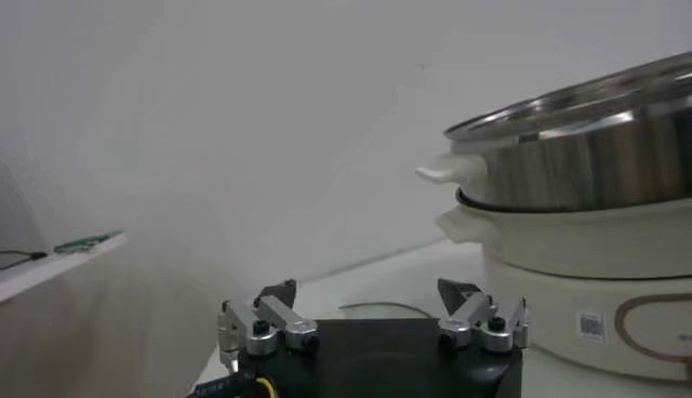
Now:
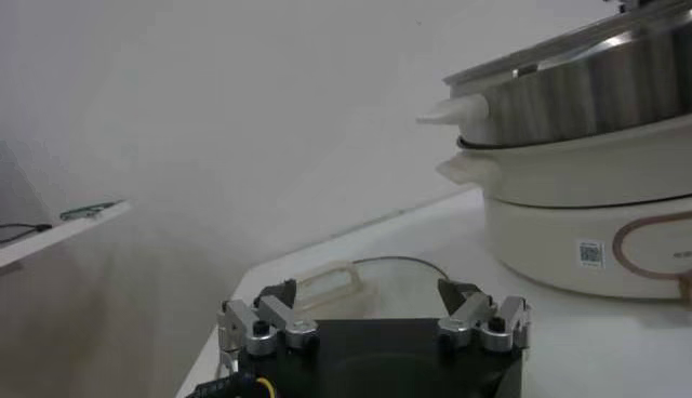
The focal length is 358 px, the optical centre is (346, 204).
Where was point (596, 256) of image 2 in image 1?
[597, 330]
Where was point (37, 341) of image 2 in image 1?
[19, 368]
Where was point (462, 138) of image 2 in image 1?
[461, 192]
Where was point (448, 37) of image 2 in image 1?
[451, 80]
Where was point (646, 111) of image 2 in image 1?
[648, 191]
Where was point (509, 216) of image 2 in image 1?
[508, 277]
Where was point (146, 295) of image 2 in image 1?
[136, 325]
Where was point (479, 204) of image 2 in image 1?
[478, 249]
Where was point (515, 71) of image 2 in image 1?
[516, 138]
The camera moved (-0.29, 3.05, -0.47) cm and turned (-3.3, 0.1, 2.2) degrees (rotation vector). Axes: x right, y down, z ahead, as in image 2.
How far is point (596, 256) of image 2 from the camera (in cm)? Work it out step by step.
In image 1: (597, 330)
Lens distortion: small
Without the rotation = (597, 330) rotated by (3.3, -0.1, -2.2) degrees = (596, 298)
Shift in y = 298 − 256 = 42 px
Pixels from centre = 298 − 204 = 94 px
Depth = (focal length × move down − pixels from centre × move ahead) / shift = (358 × 3.05 − 94 × (-0.47)) / 42 = (1091.9 − (-44.18)) / 42 = 1136.08 / 42 = 27.0 cm
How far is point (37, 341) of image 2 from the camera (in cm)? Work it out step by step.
In image 1: (19, 368)
Lens distortion: small
Without the rotation = (19, 368) rotated by (3.3, -0.1, -2.2) degrees = (32, 356)
Shift in y = 356 − 341 = 15 px
Pixels from centre = 356 − 204 = 152 px
Depth = (focal length × move down − pixels from centre × move ahead) / shift = (358 × 3.05 − 152 × (-0.47)) / 15 = (1091.9 − (-71.44)) / 15 = 1163.34 / 15 = 77.6 cm
